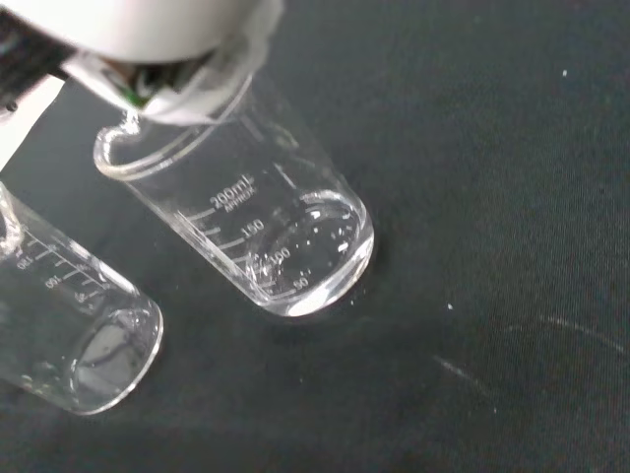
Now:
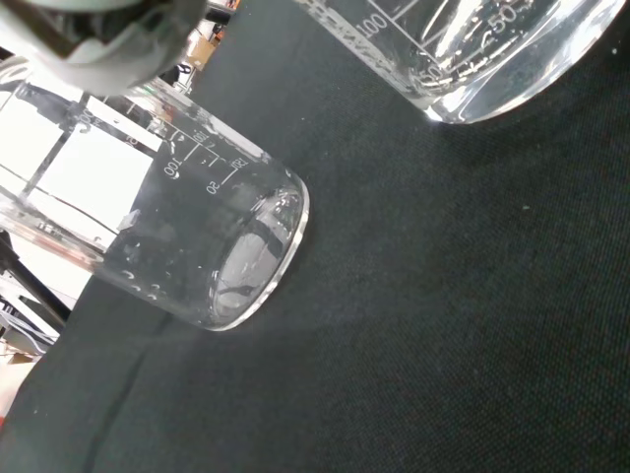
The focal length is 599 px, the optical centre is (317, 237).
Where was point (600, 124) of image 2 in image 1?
[341, 344]
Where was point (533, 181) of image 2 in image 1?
[307, 365]
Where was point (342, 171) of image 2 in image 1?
[190, 309]
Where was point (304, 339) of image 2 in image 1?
[159, 433]
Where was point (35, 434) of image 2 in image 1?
out of view
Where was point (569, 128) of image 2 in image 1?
[327, 340]
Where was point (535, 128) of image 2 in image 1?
[312, 332]
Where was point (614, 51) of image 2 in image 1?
[353, 302]
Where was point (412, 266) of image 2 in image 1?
[237, 399]
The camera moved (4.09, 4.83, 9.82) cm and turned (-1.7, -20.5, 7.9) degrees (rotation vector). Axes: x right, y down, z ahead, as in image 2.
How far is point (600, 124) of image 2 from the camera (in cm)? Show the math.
Match in image 1: (341, 344)
Lens distortion: small
With the camera's turn undone = (341, 344) rotated by (1.7, 20.5, -7.9) degrees = (582, 314)
Parallax in y = 314 − 124 = 190 px
Pixels from centre = 314 − 237 = 77 px
Depth = (focal length × move down − pixels from centre × move ahead) ÷ parallax = (599 × 4.83 − 77 × 9.82) ÷ 190 = (2893.17 − 756.14) ÷ 190 = 2137.03 ÷ 190 = 11.2 cm
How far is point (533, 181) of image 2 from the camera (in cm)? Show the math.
Match in image 1: (307, 365)
Lens distortion: small
With the camera's turn undone = (307, 365) rotated by (1.7, 20.5, -7.9) degrees = (547, 339)
Parallax in y = 339 − 181 = 158 px
Pixels from centre = 339 − 237 = 102 px
Depth = (focal length × move down − pixels from centre × move ahead) ÷ parallax = (599 × 4.83 − 102 × 9.82) ÷ 158 = (2893.17 − 1001.64) ÷ 158 = 1891.53 ÷ 158 = 12.0 cm
